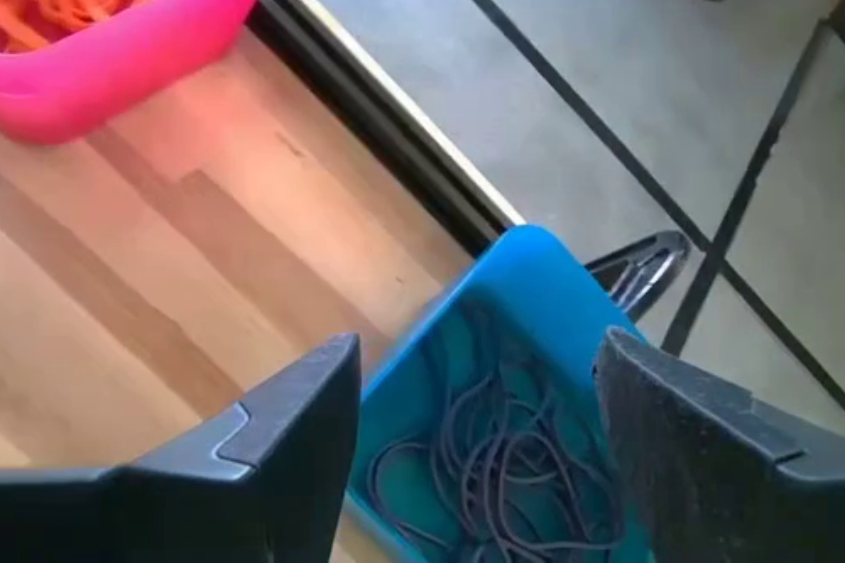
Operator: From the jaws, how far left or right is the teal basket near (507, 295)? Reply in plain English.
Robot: Measured sideways from the fingers, the position of the teal basket near (507, 295) is 0.9 inches to the right.
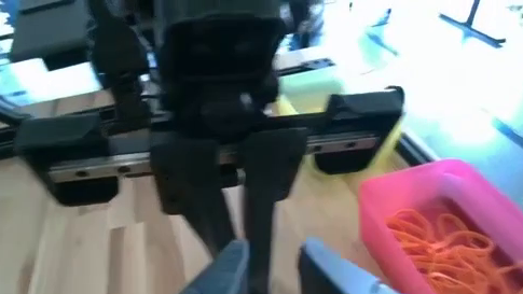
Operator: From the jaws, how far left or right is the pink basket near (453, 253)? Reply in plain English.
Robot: Measured sideways from the fingers, the position of the pink basket near (453, 253) is 7.6 inches to the right.
